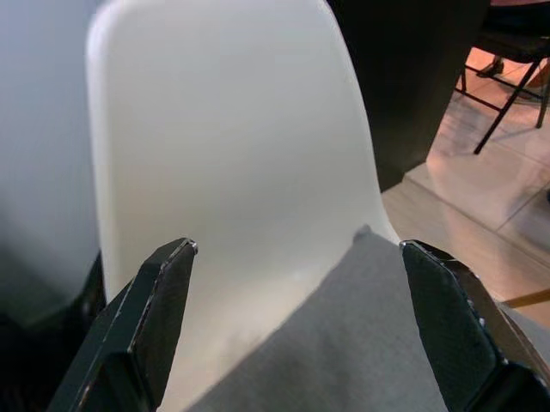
1. Which sits closer to the camera, the surface at (271, 292) or the surface at (455, 200), in this frame?
a. the surface at (271, 292)
b. the surface at (455, 200)
a.
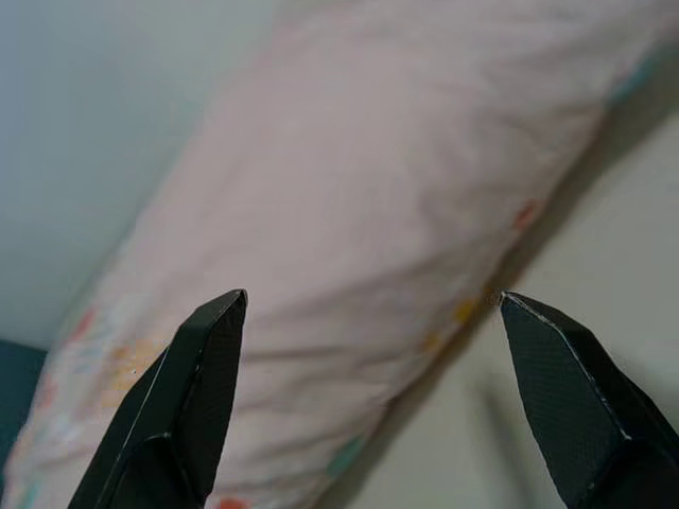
2. Which sits closer to the camera, the surface at (143, 480) or the surface at (143, 346), in this frame?
a. the surface at (143, 346)
b. the surface at (143, 480)
b.
